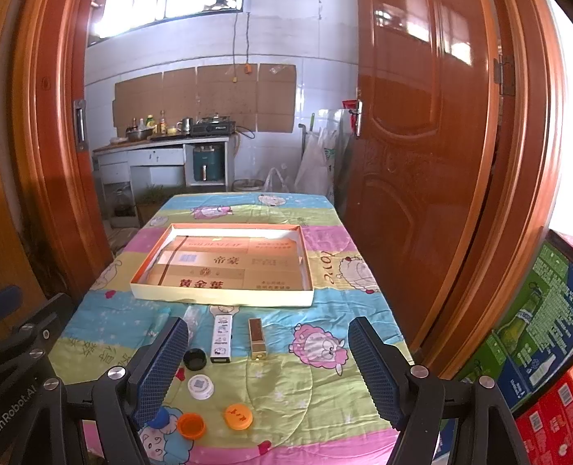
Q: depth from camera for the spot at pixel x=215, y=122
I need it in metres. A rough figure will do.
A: 1.68 m
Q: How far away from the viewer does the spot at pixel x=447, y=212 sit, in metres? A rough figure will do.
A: 0.56 m
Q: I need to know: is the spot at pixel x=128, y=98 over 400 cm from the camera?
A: no
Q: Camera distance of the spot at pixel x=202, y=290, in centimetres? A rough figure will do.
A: 36 cm
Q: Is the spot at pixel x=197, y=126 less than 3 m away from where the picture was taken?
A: yes
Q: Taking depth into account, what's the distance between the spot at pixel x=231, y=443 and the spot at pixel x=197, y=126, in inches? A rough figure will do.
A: 74 in
